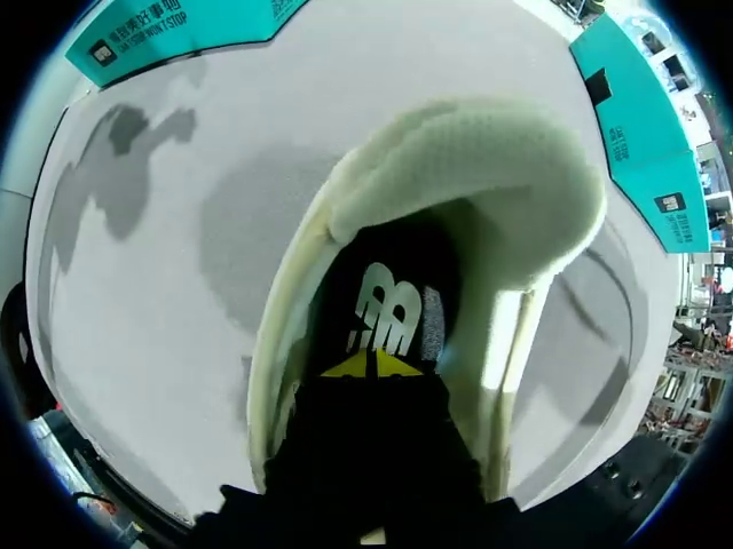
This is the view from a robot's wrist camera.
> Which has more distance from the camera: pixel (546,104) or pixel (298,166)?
pixel (546,104)
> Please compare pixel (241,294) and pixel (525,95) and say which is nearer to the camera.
pixel (241,294)
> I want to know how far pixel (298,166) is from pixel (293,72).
about 9.0cm
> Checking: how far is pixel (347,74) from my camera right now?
about 14.3cm
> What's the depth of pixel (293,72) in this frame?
about 13.9cm
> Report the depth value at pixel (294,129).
about 13.9cm
